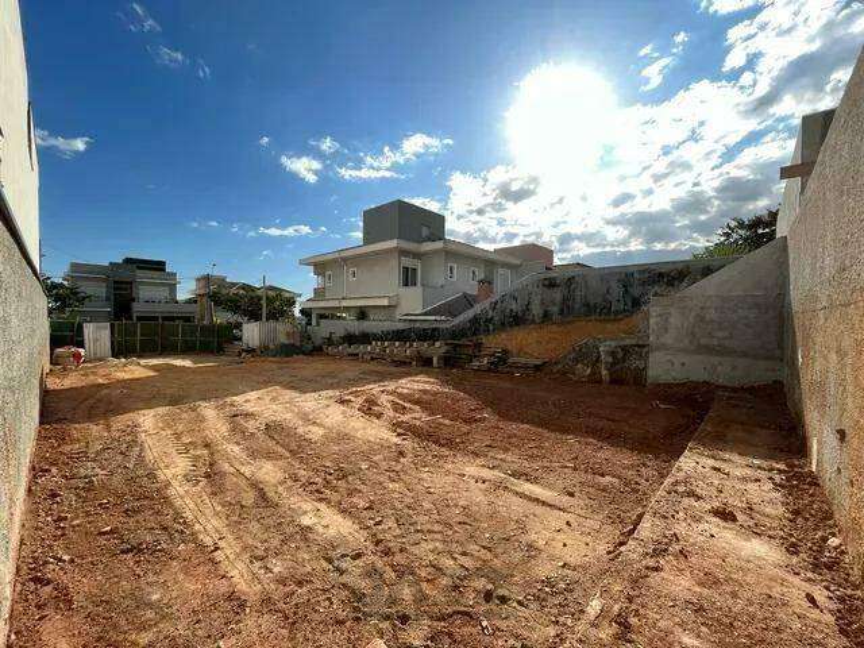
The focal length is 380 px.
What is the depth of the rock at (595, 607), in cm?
194.7
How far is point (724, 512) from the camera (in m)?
2.86
